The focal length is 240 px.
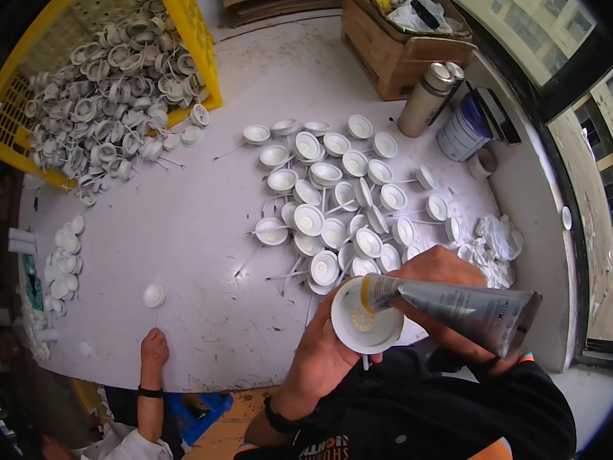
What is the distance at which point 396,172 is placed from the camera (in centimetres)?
57.5

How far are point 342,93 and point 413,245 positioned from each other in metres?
0.49

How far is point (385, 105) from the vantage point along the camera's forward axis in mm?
619

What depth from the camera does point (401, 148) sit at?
0.59 metres

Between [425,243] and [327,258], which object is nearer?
[327,258]

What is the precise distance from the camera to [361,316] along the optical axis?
0.21 meters

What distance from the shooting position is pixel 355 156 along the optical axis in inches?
22.61

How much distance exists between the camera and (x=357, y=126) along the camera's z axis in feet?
1.89

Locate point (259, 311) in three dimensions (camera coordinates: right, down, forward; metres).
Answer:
(-0.110, 0.194, 0.528)

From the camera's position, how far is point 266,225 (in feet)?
1.72

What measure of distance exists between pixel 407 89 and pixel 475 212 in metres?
0.41

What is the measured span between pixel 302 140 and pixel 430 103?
12.98 inches

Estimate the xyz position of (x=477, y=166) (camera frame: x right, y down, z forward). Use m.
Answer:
(0.502, -0.184, 0.537)

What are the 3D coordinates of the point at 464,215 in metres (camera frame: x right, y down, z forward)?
(0.450, -0.039, 0.561)

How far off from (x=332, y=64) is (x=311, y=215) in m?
0.55

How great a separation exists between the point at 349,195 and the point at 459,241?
0.33 meters

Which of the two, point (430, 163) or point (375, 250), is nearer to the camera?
point (375, 250)

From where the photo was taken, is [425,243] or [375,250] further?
[425,243]

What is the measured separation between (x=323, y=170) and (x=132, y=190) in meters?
0.59

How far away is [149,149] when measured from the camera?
546 millimetres

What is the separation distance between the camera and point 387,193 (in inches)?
21.49
